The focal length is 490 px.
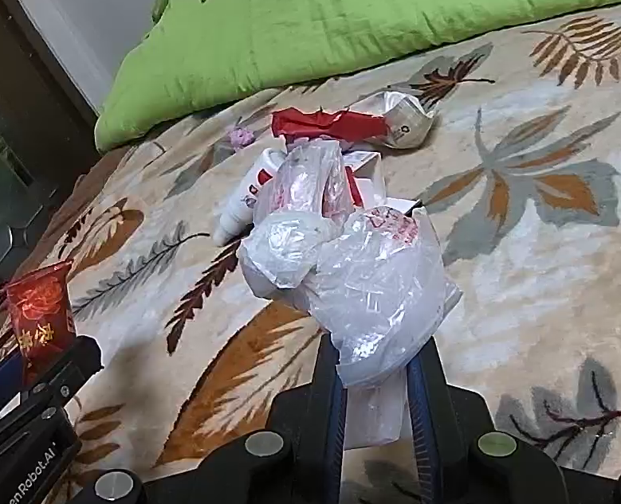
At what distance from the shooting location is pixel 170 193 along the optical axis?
1.810 ft

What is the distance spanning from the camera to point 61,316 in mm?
234

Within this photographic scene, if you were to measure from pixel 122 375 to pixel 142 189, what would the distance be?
0.327m

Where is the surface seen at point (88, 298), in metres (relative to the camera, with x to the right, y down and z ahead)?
(-0.237, 0.051, 0.483)

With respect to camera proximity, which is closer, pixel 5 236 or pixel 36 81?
pixel 5 236

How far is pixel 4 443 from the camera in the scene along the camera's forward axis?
15.3 cm

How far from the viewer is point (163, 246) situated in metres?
0.462

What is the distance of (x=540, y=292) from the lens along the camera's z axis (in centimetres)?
22.1

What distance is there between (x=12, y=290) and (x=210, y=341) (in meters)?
0.139

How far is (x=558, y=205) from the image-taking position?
0.256m

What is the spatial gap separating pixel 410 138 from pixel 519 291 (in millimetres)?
171

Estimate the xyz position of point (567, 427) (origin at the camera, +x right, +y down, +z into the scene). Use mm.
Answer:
(98, 71, 165)

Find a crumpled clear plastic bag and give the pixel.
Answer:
(356, 270)

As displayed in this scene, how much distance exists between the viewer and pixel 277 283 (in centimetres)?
12.3

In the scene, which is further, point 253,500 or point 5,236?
point 5,236

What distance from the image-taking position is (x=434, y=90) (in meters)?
0.438

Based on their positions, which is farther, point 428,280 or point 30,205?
point 30,205

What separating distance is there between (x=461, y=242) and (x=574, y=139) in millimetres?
111
